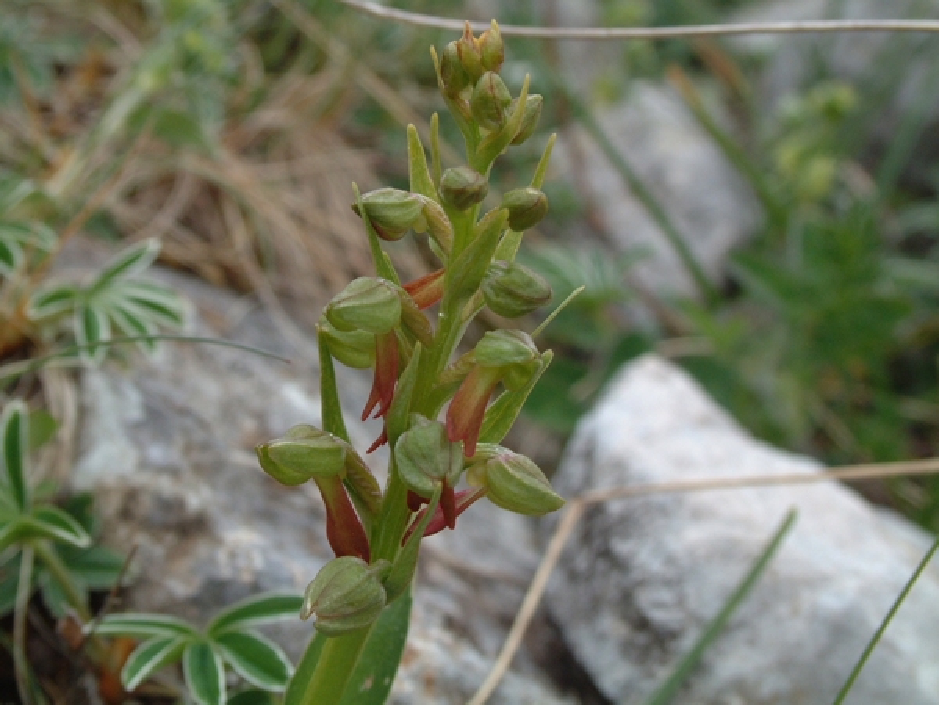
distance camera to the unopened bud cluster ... 10.1 centimetres
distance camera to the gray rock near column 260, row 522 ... 15.3 centimetres
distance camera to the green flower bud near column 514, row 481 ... 9.9 centimetres
